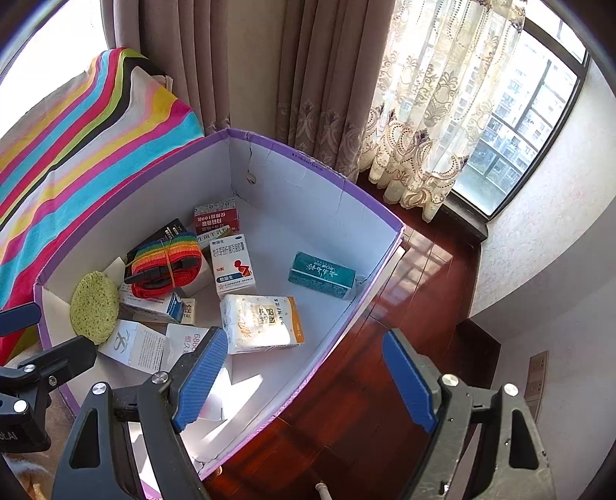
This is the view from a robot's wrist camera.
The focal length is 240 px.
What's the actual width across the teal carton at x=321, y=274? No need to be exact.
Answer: About 0.04 m.
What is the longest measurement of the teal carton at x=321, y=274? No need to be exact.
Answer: About 0.07 m.
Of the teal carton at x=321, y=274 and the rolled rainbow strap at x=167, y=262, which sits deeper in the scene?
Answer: The teal carton.
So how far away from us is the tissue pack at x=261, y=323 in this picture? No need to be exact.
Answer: About 0.21 m.
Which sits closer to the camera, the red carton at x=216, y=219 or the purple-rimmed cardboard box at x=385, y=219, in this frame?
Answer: The purple-rimmed cardboard box.
